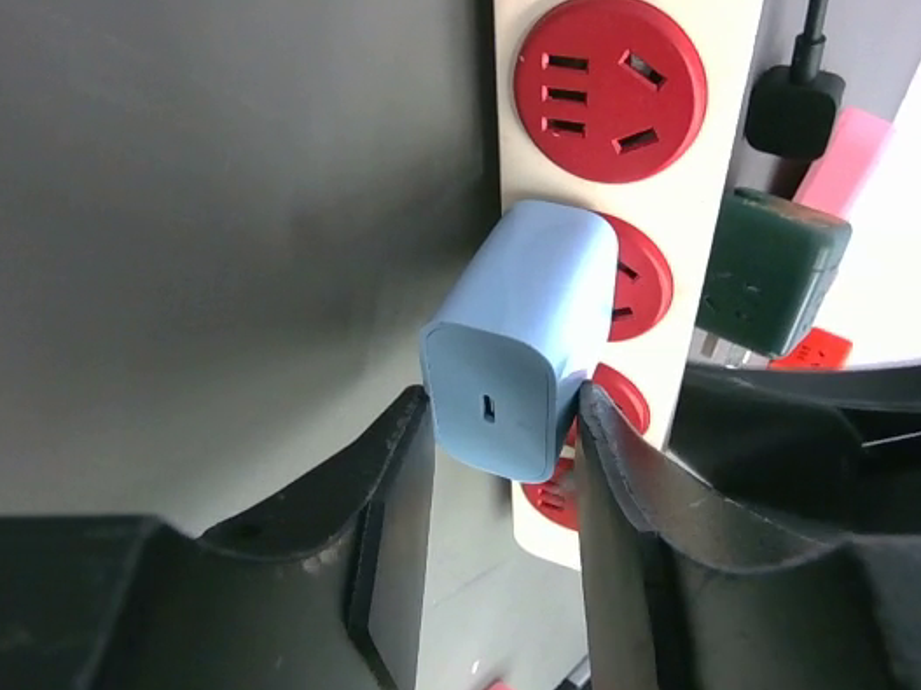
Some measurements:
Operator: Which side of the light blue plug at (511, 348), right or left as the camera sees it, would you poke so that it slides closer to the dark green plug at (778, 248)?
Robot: Left
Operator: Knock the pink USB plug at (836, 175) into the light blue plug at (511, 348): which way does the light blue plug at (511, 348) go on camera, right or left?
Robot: Left
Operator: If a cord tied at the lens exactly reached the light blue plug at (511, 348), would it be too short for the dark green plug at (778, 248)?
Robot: Yes
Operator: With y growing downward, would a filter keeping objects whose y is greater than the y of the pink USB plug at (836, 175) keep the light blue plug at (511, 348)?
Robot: Yes
